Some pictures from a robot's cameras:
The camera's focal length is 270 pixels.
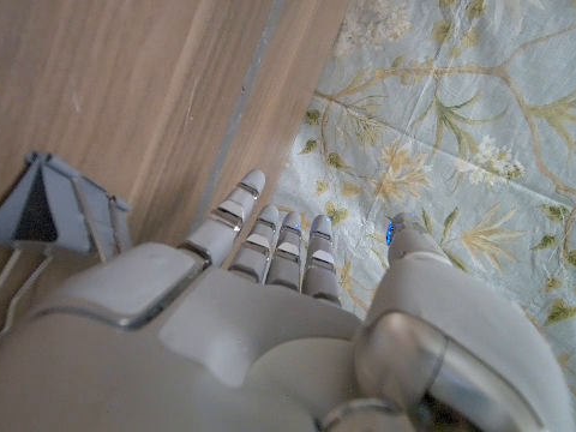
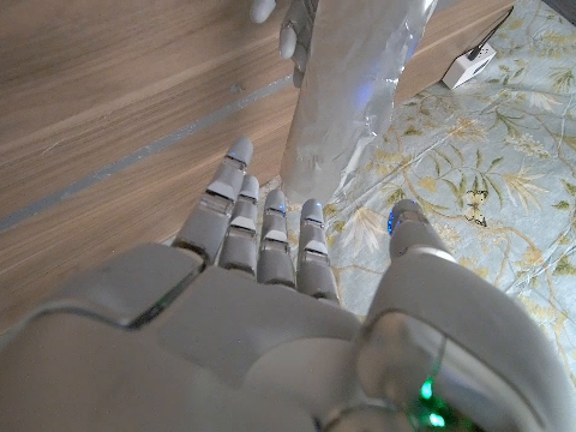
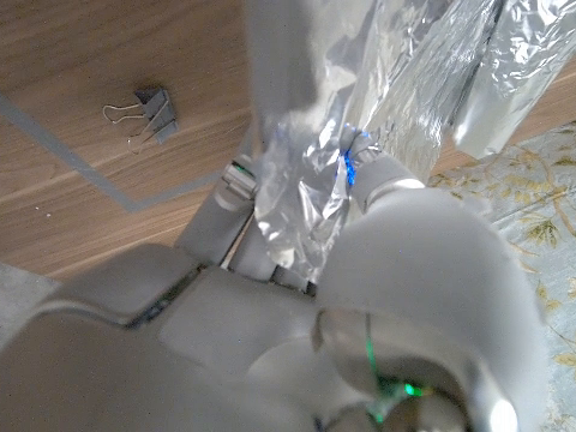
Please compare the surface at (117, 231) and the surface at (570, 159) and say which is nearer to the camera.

surface at (117, 231)

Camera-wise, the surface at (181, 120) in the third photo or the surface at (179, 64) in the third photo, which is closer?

surface at (179, 64) in the third photo

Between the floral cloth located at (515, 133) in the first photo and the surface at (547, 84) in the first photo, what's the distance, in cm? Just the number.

7.3

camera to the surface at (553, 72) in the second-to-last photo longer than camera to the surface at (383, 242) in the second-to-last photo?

Yes.

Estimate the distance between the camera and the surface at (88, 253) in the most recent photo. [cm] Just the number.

49.0

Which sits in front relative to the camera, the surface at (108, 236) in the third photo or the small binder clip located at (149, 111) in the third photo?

small binder clip located at (149, 111) in the third photo

